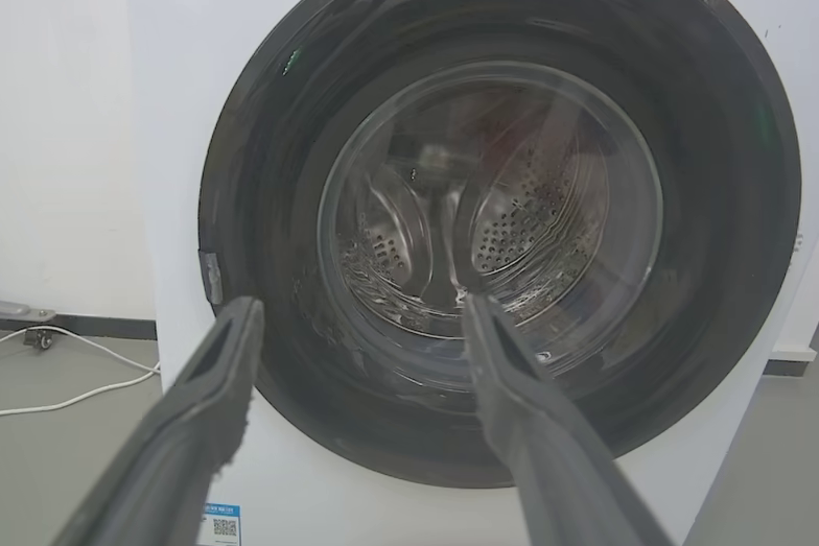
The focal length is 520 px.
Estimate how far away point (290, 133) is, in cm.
39.8
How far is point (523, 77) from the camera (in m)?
0.409
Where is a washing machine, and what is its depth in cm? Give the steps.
Location: (517, 110)
Opposite edges: (150, 247), (810, 247)
Span in pixels = 810 − 150 = 660 px
Physical span ≈ 59.0 cm
Distance from the camera = focal length × physical span / span in pixels = 520 × 59.0 / 660 = 46.5 cm
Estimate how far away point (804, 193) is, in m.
0.430
